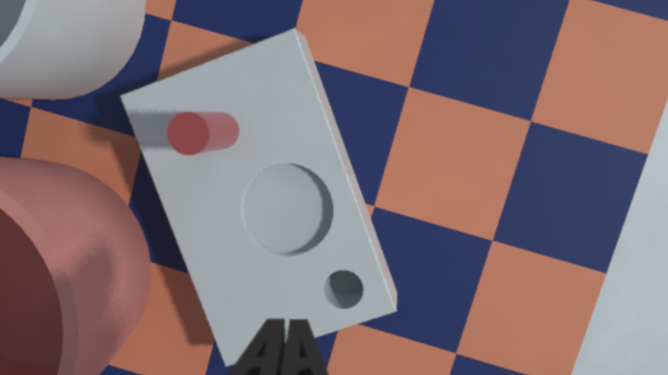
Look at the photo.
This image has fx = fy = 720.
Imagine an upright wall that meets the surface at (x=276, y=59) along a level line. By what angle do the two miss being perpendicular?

0°.

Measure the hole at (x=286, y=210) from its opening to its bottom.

0.6 cm.

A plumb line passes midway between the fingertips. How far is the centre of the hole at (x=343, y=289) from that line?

1.6 cm.

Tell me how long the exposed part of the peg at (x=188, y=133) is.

3.8 cm.

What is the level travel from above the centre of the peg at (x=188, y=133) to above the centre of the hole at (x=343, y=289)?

7.0 cm.

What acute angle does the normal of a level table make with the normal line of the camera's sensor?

8°.

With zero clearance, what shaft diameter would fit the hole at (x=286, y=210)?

3.3 cm.

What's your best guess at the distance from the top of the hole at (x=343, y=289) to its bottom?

2.0 cm.

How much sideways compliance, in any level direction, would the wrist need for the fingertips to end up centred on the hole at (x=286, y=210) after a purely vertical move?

2.2 cm.

